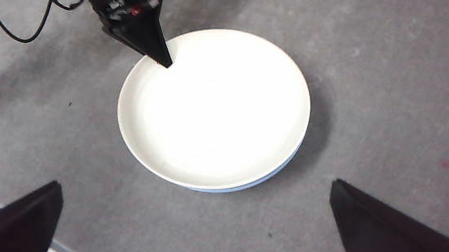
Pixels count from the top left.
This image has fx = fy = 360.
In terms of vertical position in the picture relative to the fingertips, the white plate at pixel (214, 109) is further up.
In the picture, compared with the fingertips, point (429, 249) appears lower.
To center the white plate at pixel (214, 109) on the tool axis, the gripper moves 2.2 cm right and 9.2 cm down.
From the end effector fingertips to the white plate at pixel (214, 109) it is 31.5 cm.
